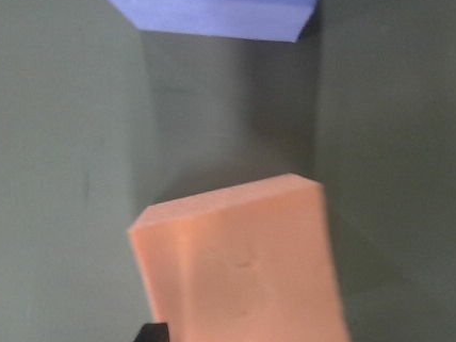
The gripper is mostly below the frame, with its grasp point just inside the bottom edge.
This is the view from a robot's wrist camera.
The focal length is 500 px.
Query: Must the end effector translate rightward to align with the orange block at (235, 264)?
(A) Yes
(B) No
Result: (B)
Query: Quick one: depth of the orange block at (235, 264)?
(A) 25 cm
(B) 15 cm
(C) 9 cm
(D) 42 cm
Result: (B)
